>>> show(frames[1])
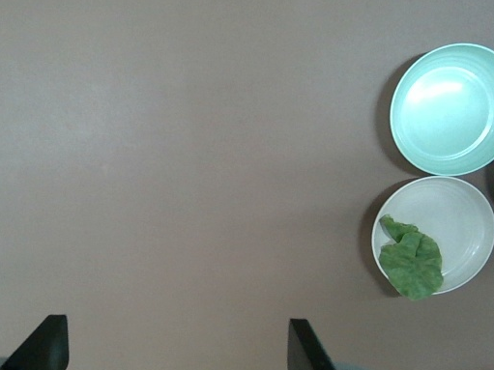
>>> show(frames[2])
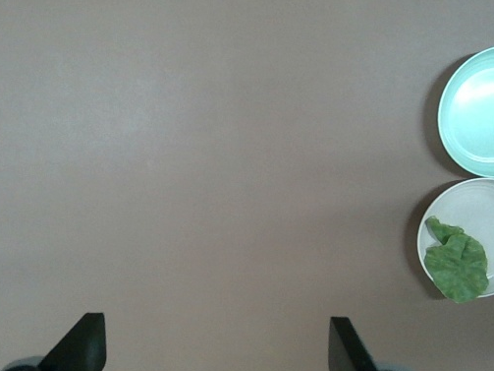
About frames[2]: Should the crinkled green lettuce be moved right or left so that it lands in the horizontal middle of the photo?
left
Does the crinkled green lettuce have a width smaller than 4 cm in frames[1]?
Nope
